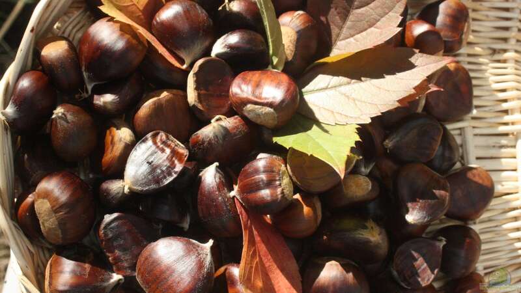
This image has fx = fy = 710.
### width of the glossy brown chestnut at [64, 208]?
1) 0.045 metres
2) 0.030 metres
2

### Let me know the length of the chestnut at [217, 203].
1) 0.030 metres
2) 0.016 metres
1

### Find the distance between the glossy brown chestnut at [64, 208] and the camera.
1) 0.170 metres
2) 0.294 metres
2

